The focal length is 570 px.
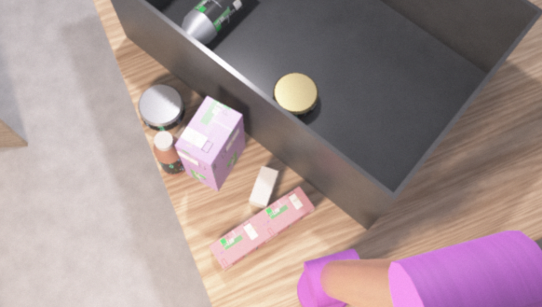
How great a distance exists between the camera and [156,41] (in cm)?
100.7

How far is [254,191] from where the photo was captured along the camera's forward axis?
99.9 cm

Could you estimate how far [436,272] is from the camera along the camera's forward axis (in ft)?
1.01

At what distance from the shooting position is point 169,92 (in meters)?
1.05

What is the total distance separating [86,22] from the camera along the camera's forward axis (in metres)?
2.12

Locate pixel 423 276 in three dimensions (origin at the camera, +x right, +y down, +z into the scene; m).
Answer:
(0.081, 0.066, 0.308)

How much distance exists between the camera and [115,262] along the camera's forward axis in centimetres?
183.5

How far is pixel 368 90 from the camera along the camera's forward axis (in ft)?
3.59

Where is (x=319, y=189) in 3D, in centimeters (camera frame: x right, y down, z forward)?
(8.7, 6.5, 102.1)

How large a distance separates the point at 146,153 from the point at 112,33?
865 mm

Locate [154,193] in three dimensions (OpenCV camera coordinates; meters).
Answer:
(-0.393, 0.135, 1.910)

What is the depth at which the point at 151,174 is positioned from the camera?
1931mm

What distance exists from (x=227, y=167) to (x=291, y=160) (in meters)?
0.11

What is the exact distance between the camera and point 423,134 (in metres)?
1.07
